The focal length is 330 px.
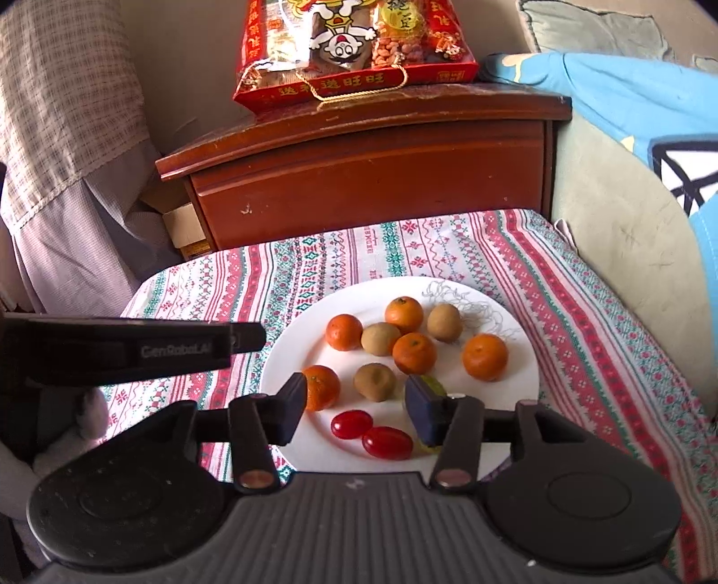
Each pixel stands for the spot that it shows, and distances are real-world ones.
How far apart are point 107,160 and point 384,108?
47.7 centimetres

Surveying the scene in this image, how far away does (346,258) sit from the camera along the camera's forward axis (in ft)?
1.215

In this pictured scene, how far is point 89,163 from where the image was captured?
38.8 cm

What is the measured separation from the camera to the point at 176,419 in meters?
0.074

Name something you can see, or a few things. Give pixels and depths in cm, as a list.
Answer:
- kiwi [375,382]: 21.4 cm
- dark wooden nightstand [368,166]: 34.6 cm
- red snack gift bag [355,50]: 40.4 cm

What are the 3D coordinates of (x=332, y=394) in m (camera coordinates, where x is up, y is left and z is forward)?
(-0.061, 0.015, 0.219)

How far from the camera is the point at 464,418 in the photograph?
80mm

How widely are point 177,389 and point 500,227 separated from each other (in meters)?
0.389

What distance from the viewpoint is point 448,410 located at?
0.090 m

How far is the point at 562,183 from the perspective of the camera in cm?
33.8

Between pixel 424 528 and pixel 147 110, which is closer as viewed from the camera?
pixel 424 528

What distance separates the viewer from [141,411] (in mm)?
252

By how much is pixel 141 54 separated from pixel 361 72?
0.580 meters

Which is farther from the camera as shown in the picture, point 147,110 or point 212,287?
point 147,110

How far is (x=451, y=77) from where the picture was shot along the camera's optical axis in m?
0.430

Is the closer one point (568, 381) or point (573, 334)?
point (568, 381)

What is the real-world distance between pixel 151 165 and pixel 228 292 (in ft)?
1.295

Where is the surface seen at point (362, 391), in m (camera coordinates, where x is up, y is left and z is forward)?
(-0.059, -0.005, 0.219)
